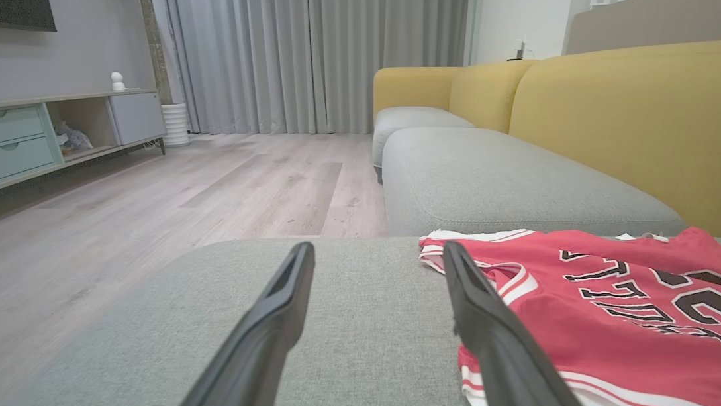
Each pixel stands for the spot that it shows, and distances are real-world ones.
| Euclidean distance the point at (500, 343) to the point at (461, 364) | 7.0 in |
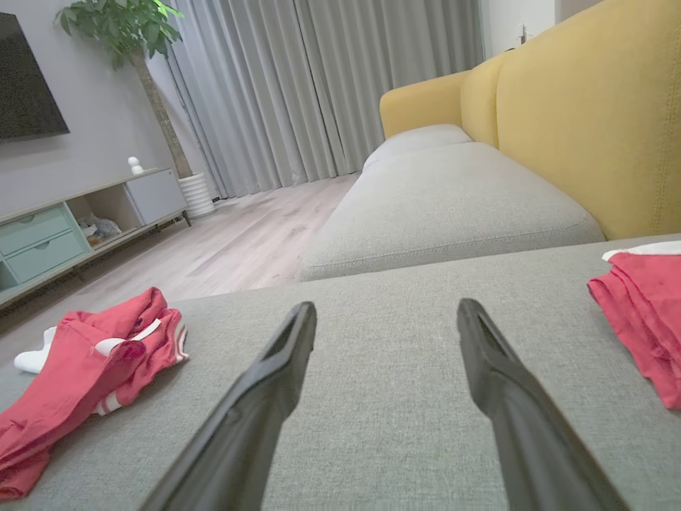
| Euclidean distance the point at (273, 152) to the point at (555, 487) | 159.6 in |
